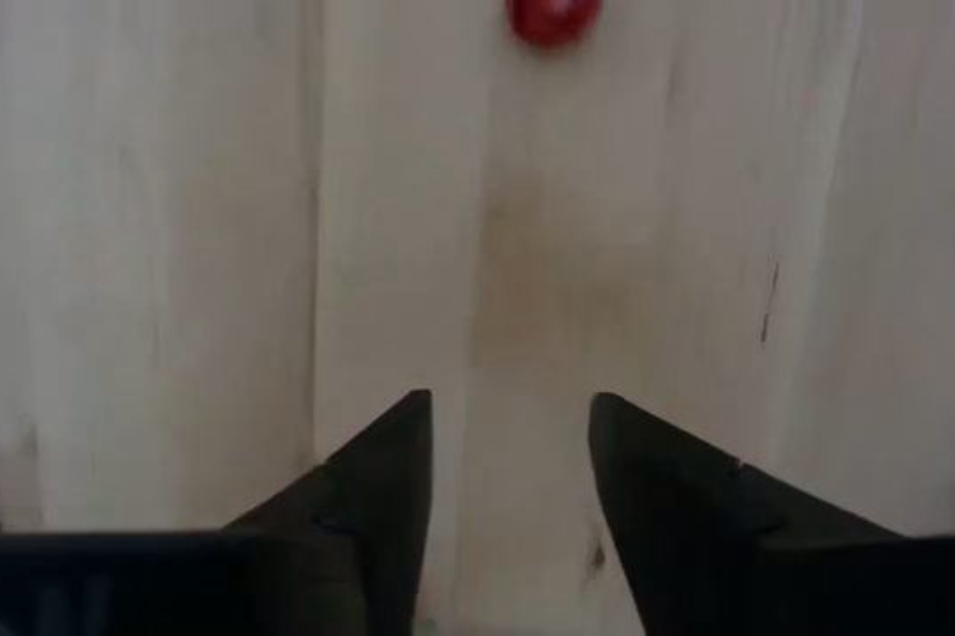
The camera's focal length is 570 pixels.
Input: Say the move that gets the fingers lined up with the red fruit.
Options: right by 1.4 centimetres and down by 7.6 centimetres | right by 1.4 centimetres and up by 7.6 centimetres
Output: right by 1.4 centimetres and up by 7.6 centimetres
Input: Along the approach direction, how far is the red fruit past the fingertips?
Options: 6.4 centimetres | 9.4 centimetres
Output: 6.4 centimetres
